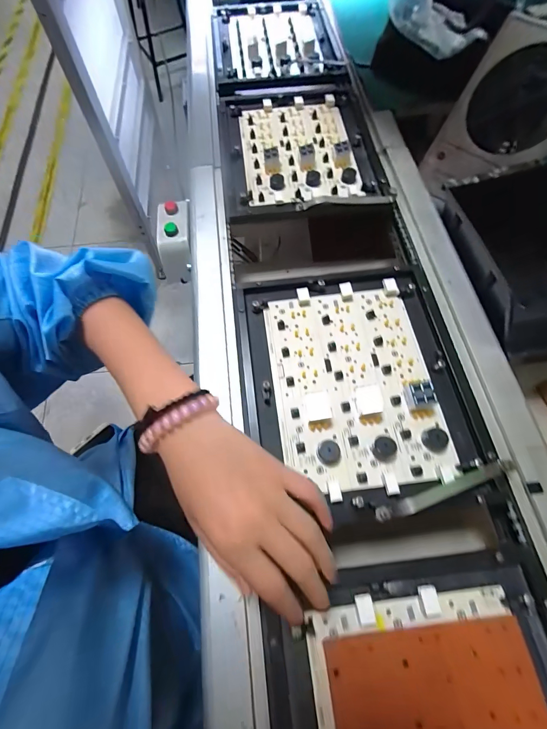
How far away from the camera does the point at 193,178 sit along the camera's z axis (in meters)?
0.45

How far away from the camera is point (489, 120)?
0.45 m

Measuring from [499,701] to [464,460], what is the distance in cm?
16.7

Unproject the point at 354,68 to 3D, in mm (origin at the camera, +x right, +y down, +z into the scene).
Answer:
(144, -532, 558)

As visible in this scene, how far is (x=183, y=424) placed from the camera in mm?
233

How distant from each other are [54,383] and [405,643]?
0.41 meters

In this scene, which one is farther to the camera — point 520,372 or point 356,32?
point 356,32

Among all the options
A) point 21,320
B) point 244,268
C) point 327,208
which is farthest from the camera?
point 244,268

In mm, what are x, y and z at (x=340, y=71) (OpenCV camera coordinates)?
(121, -532, 563)

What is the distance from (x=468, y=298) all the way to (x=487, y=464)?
18.3cm

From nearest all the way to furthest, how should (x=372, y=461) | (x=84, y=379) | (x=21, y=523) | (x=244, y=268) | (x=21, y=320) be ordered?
(x=21, y=523) < (x=21, y=320) < (x=372, y=461) < (x=244, y=268) < (x=84, y=379)

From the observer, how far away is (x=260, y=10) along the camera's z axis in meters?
0.63

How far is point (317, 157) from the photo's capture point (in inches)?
18.49

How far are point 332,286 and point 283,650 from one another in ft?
1.15

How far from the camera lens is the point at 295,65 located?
565mm

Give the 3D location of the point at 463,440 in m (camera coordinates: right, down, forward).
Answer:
(0.186, 0.074, 0.331)

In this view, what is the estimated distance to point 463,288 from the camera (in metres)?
0.39

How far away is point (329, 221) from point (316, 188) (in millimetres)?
50

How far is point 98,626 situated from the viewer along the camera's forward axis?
242mm

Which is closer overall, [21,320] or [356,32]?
[21,320]

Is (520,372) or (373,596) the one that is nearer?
(373,596)

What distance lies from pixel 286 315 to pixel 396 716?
1.130 feet

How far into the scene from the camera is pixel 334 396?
347mm
